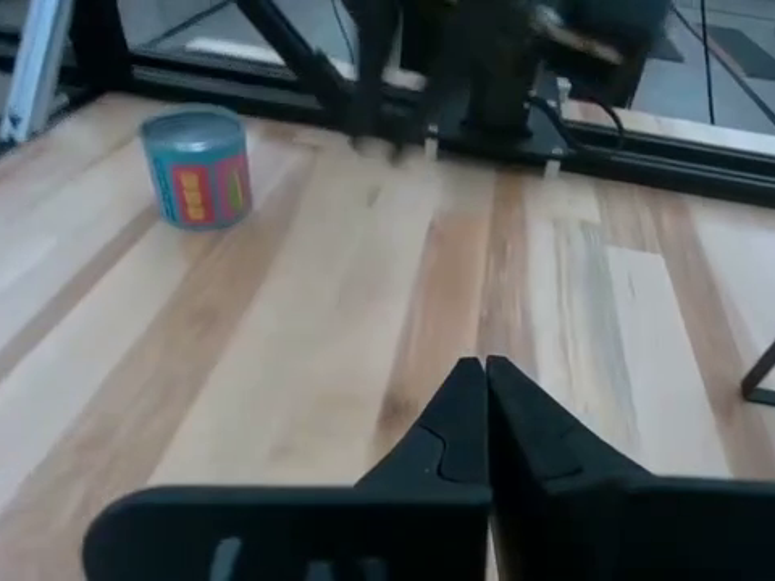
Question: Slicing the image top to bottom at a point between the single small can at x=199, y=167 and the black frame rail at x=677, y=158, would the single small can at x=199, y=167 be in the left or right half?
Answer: left

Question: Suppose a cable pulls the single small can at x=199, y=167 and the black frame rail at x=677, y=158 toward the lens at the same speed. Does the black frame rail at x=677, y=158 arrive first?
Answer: no

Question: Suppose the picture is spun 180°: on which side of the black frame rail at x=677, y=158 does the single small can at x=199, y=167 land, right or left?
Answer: right

